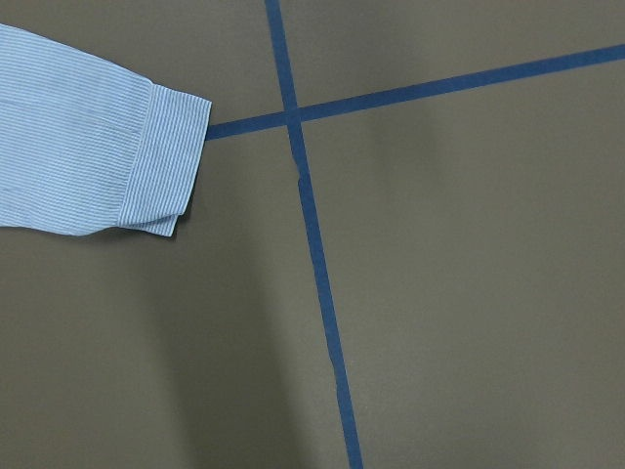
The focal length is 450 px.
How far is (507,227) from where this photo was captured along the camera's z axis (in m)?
0.323

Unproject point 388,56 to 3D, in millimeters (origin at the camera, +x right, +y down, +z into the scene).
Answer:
(52, -124, 317)

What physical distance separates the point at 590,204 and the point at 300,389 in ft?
0.814

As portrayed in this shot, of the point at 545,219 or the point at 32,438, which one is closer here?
the point at 545,219

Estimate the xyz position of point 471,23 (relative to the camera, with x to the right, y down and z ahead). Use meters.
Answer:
(0.109, -0.145, 0.313)

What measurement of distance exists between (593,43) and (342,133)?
0.604 ft

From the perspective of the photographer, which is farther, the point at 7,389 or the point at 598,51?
the point at 7,389

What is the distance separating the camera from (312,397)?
0.337m

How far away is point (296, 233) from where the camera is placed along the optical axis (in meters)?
0.328

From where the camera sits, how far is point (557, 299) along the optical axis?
32.6 centimetres

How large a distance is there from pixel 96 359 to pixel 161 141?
171 millimetres

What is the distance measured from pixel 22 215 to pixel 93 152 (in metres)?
0.071

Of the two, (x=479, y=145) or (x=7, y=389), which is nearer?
(x=479, y=145)

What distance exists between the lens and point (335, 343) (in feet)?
1.094

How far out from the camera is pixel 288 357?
33.5 centimetres

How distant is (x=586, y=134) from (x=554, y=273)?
0.100 metres

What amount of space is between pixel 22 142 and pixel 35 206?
0.049 meters

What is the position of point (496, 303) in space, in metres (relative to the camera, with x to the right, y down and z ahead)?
(0.133, 0.051, 0.327)

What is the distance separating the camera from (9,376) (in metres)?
0.343

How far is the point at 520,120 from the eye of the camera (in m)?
0.317

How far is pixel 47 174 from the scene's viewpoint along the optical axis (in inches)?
12.97
